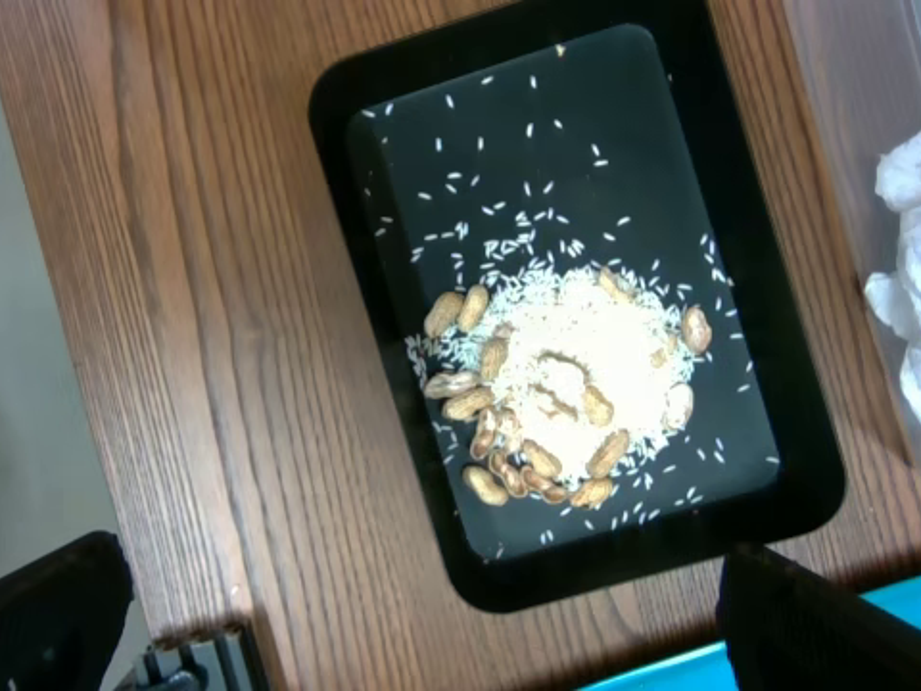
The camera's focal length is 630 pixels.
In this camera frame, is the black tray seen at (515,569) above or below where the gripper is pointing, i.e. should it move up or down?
down

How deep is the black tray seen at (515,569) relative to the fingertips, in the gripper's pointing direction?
6.8 inches

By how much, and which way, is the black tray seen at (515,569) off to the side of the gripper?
right by 1.9 inches

